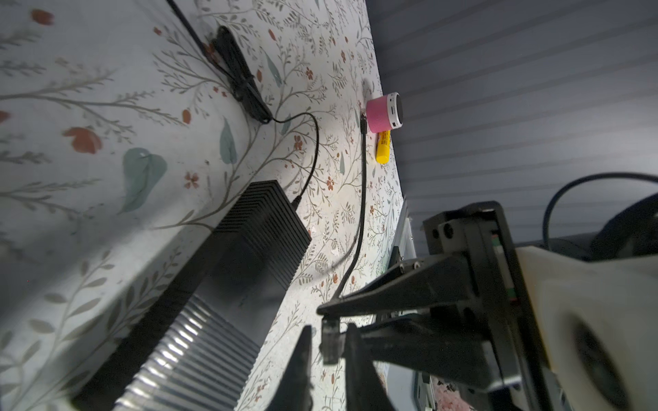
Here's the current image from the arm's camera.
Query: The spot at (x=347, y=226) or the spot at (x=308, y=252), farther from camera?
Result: the spot at (x=347, y=226)
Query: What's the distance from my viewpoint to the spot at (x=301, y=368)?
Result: about 7.0 cm
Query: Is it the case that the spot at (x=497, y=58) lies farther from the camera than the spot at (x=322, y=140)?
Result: yes
